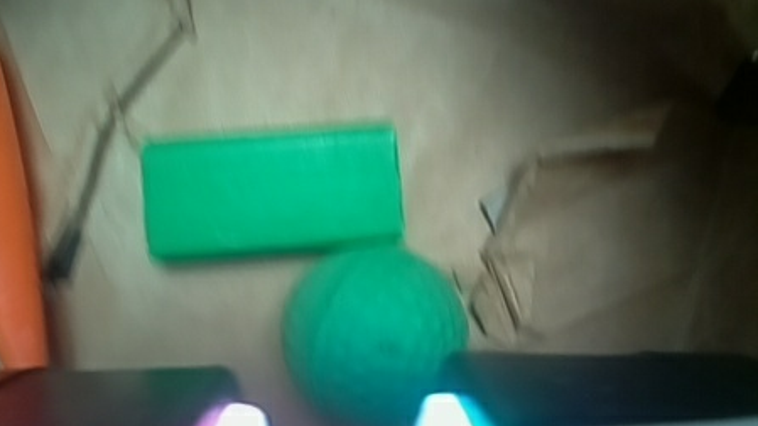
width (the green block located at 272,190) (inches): 1.2
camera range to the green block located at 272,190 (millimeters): 132
